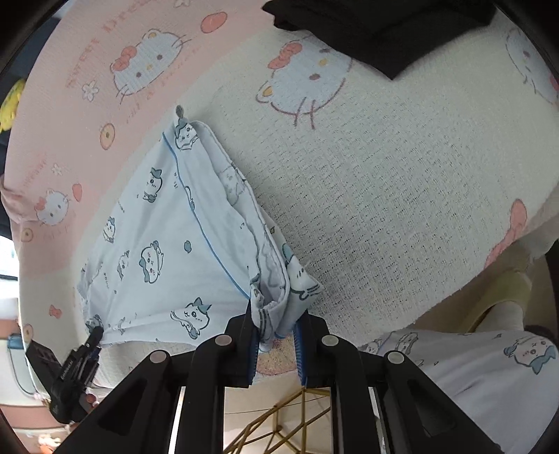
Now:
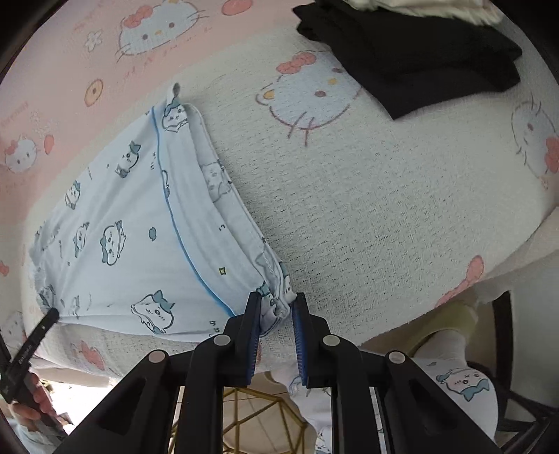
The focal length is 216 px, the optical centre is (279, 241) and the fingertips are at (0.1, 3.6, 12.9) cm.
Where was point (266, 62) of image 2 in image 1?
[257, 63]
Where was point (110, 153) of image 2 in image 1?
[136, 184]
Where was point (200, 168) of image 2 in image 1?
[217, 175]
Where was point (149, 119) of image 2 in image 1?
[163, 144]
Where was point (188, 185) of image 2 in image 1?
[208, 194]
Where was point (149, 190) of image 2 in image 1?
[176, 207]
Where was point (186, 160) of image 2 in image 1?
[203, 172]
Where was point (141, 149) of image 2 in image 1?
[163, 173]
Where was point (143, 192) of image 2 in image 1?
[172, 211]
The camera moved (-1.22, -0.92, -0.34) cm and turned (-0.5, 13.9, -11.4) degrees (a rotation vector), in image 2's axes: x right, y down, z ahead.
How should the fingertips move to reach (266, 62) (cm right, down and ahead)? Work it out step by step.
Same point in image 1: (257, 63)
Lens distortion: too large to triangulate
Depth by eye ≈ 16.3 cm
Right of the camera ≈ -1.3 cm
Down from the camera ≈ -18.3 cm
From the fingertips = (right, down, depth) - fingertips = (-1.3, -18.3, 16.3) - (0.1, 3.6, 12.9) = (-1.4, -21.9, 3.4) cm
Between the fingers? no
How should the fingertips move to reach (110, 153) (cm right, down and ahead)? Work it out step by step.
Same point in image 1: (136, 184)
Lens distortion: too large to triangulate
Depth by eye ≈ 16.5 cm
Right of the camera ≈ -18.2 cm
Down from the camera ≈ -9.5 cm
From the fingertips = (right, down, depth) - fingertips = (-18.2, -9.5, 16.5) - (0.1, 3.6, 12.9) = (-18.3, -13.1, 3.6) cm
Between the fingers? no
